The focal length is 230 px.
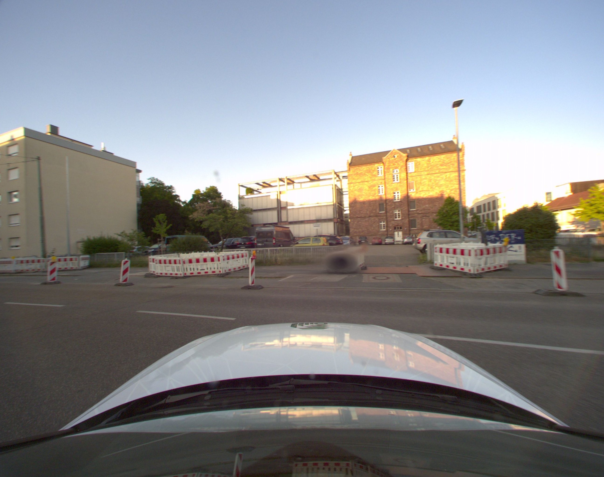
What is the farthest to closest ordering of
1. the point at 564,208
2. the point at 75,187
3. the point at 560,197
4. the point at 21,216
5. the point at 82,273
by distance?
the point at 560,197 → the point at 564,208 → the point at 75,187 → the point at 21,216 → the point at 82,273

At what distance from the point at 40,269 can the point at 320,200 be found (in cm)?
4337

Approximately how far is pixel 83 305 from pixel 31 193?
33238 millimetres

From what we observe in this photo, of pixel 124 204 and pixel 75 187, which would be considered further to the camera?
pixel 124 204

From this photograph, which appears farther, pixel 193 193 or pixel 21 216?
pixel 193 193

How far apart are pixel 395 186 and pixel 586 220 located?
2811cm

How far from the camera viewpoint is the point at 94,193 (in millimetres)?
32700

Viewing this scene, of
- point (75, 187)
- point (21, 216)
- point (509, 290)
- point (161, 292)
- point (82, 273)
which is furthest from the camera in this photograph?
point (75, 187)

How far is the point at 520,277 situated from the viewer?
809 cm

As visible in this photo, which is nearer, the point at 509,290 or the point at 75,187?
the point at 509,290

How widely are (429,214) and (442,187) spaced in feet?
18.4

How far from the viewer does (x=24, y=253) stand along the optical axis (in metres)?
26.5

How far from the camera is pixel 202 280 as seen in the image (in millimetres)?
11414

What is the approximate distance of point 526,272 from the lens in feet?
28.5

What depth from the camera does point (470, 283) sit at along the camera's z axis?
763cm

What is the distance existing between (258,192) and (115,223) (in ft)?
129

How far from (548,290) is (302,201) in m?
49.1

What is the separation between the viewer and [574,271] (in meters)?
8.43

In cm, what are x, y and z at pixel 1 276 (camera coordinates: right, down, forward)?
(-2260, 289, 1677)

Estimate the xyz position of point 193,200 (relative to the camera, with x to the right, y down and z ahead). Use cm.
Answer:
(-2648, -852, 5288)

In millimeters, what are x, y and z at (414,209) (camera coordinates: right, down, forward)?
(21547, -5339, 44848)

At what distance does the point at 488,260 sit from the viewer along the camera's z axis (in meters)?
8.90

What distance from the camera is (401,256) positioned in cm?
1521
